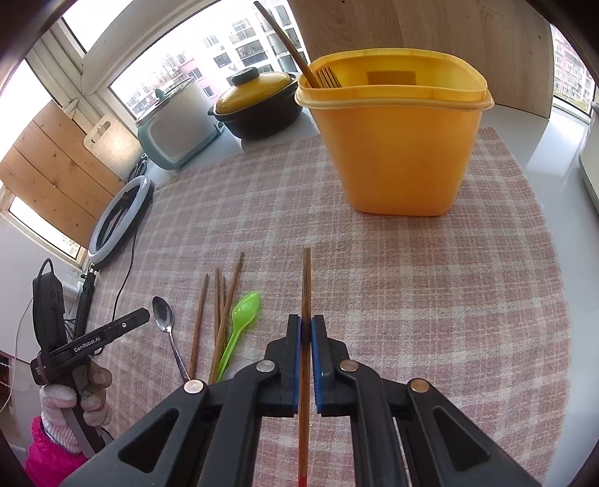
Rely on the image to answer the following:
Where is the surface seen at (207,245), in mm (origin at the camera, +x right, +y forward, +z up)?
(-124, 289, 19)

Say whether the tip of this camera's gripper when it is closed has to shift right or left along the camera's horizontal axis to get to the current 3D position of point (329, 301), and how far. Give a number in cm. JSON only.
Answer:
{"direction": "right", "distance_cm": 2.4}

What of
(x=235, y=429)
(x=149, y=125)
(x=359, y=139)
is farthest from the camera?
(x=149, y=125)

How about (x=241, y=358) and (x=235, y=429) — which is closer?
(x=235, y=429)

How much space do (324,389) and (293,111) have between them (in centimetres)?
40.8

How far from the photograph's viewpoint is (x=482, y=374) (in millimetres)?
130

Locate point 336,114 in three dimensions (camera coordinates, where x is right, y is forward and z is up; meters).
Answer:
(0.023, 0.126, 0.094)

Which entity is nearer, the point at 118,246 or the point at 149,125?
the point at 149,125

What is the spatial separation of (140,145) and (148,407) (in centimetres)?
77.1

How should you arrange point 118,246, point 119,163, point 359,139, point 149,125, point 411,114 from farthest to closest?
point 119,163 > point 118,246 > point 149,125 > point 359,139 > point 411,114

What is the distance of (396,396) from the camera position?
0.207 feet

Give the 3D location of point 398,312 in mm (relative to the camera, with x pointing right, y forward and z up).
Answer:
(83, 182, -45)

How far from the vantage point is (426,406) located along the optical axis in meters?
0.052

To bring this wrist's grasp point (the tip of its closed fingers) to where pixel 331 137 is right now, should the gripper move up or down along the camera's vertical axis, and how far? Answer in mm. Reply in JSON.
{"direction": "up", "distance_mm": 127}

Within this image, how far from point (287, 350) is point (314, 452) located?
142 millimetres

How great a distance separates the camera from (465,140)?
0.114m

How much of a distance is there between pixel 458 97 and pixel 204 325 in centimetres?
30.2

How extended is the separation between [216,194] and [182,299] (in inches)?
6.63

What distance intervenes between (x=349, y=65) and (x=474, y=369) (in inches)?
11.75

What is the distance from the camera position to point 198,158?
0.422 meters

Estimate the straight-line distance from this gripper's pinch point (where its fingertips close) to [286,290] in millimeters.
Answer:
97

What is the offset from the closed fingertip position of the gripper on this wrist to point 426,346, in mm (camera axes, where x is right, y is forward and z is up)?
(103, 32, -35)

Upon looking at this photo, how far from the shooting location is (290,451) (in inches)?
6.00

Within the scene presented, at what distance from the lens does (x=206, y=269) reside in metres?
0.272

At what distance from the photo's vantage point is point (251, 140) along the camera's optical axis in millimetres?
380

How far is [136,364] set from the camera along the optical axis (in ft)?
0.806

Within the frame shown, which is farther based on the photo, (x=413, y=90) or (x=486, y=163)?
(x=486, y=163)
